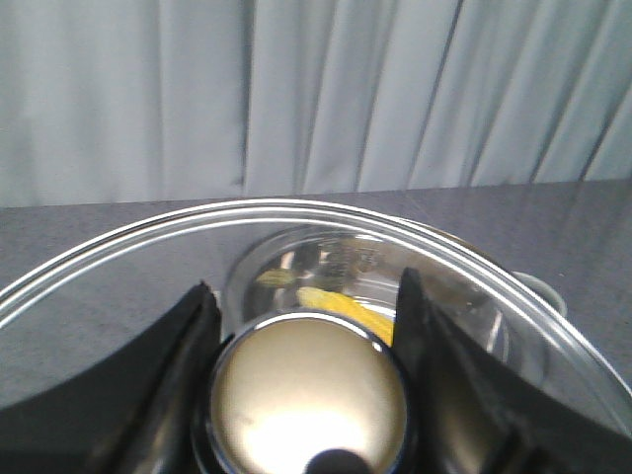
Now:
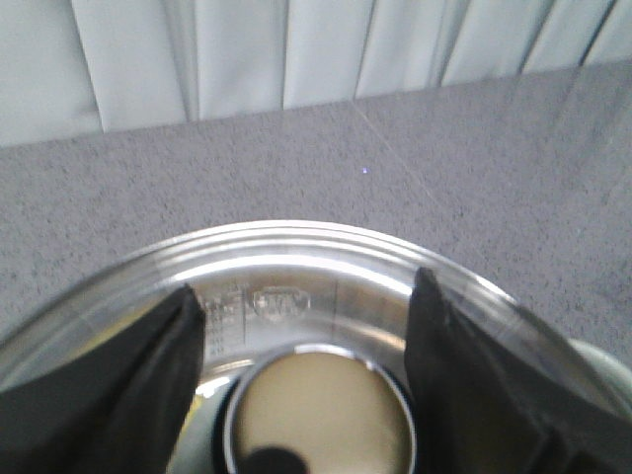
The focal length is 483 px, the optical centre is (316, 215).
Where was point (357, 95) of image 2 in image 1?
[409, 187]
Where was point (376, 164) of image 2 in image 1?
hidden
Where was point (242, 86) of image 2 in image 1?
[332, 174]
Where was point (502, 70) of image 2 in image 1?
[516, 179]
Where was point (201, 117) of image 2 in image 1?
[304, 192]
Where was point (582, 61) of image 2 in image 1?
[581, 178]
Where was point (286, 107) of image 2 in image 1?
[359, 191]
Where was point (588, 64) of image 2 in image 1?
[587, 181]
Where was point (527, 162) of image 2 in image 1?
[531, 237]
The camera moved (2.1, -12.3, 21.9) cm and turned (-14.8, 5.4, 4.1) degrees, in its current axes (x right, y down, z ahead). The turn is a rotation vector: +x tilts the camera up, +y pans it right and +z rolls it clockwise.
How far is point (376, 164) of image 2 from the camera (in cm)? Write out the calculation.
Match in image 1: hidden, so can't triangulate
Depth ≈ 49.5 cm
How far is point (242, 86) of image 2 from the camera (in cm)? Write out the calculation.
Match in image 1: (332, 174)
Lens distortion: small
Without the rotation = (332, 174) rotated by (14.8, -5.4, -4.1) degrees = (278, 43)
Parallax in y = 43 − 86 = -43 px
Pixels from centre = 43 − 215 = -172 px
Depth = (focal length × move down − pixels from centre × move ahead) ÷ parallax = (483 × (-12.3) − (-172) × 21.9) ÷ (-43) = (-5940.9 − (-3766.8)) ÷ (-43) = -2174.1 ÷ (-43) = 50.6 cm
